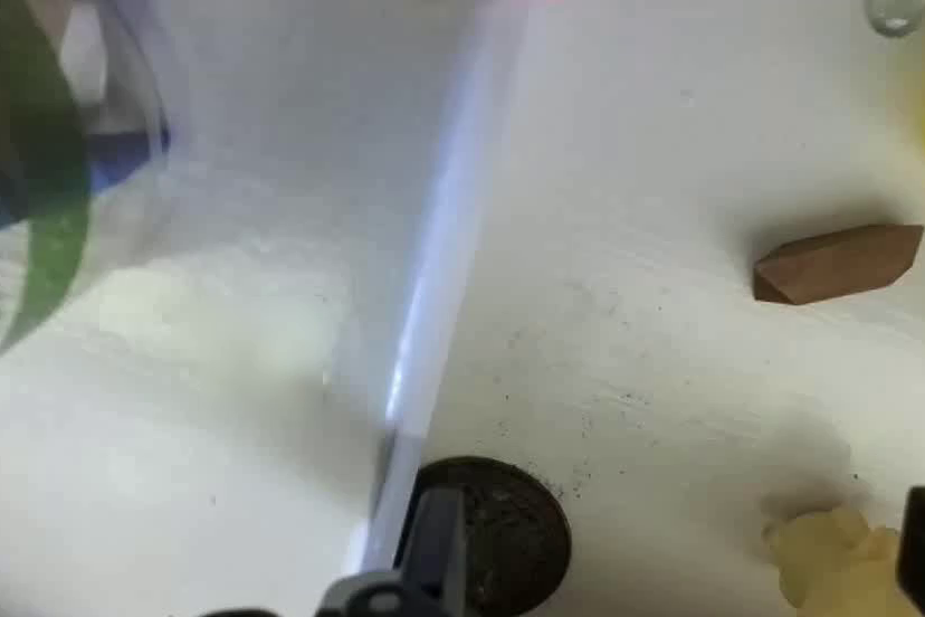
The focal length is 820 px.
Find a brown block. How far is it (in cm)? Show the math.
Position in the image: (838, 264)
Endpoints: (832, 232), (846, 295)
Span in pixels = √((846 − 832)² + (295 − 232)²) = 65 px
Real span ≈ 2.6 cm
Distance = focal length × real span ÷ span in pixels = 820 × 2.6 ÷ 65 = 32.8 cm
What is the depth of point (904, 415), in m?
0.361
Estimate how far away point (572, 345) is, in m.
0.366
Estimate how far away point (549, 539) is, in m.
0.404
